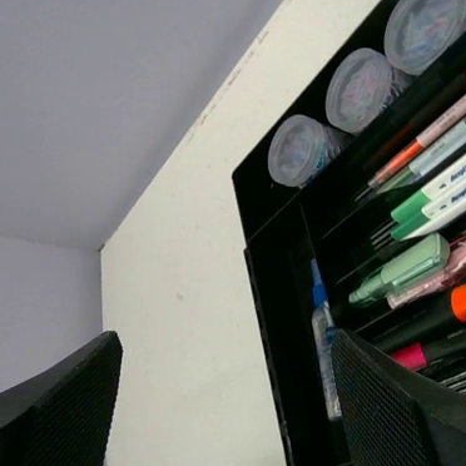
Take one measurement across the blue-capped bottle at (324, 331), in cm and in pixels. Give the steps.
True size ≈ 12.8 cm
Endpoints: (312, 262), (339, 418)
Apparent size = sqrt((339 - 312)^2 + (418 - 262)^2) = 158 px
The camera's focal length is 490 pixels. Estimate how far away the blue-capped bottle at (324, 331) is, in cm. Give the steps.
Distance from the camera = focal length * true size / apparent size = 490 * 12.8 / 158 = 39.7 cm
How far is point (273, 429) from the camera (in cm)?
46.9
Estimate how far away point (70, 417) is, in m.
0.10
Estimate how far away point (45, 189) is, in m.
0.85
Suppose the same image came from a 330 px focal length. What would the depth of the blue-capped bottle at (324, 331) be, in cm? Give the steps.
Distance from the camera = focal length * true size / apparent size = 330 * 12.8 / 158 = 26.7 cm
